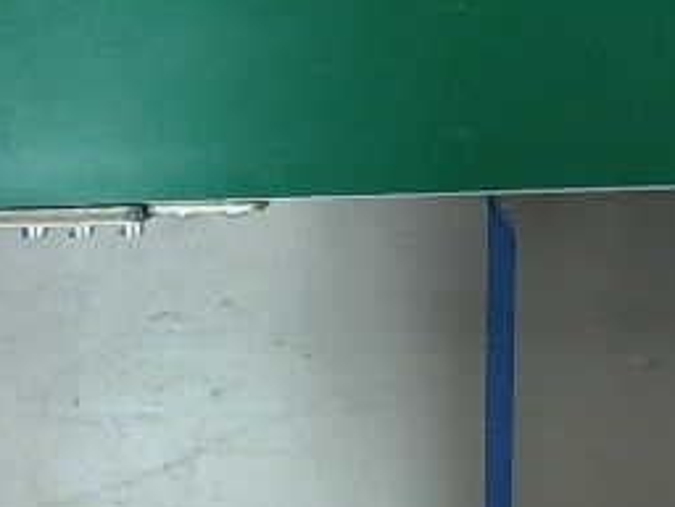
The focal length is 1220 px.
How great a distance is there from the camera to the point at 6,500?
44.7 centimetres

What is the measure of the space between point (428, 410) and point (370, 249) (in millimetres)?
62

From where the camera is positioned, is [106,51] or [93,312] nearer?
[106,51]

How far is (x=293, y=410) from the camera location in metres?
0.437

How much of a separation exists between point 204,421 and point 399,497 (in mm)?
76

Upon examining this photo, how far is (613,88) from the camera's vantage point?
0.343m

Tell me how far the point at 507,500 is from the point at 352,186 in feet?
0.496

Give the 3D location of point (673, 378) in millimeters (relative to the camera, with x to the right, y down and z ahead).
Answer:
(120, 45, 428)

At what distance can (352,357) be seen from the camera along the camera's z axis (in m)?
0.433

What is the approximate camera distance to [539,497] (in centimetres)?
43.7

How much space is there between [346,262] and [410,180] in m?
0.084

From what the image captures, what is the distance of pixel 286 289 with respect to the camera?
430mm

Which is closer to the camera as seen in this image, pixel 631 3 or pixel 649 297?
pixel 631 3

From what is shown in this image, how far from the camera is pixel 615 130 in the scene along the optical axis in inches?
13.56

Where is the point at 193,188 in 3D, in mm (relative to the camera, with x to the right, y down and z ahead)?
(-41, -18, 353)

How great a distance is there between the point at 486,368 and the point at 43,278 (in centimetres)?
15.9

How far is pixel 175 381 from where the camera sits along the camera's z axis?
437mm

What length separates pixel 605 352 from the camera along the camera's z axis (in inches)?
16.85

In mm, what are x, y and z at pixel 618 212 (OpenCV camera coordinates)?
(97, -14, 420)

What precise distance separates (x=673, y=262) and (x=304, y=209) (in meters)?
0.130

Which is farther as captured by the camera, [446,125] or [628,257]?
[628,257]
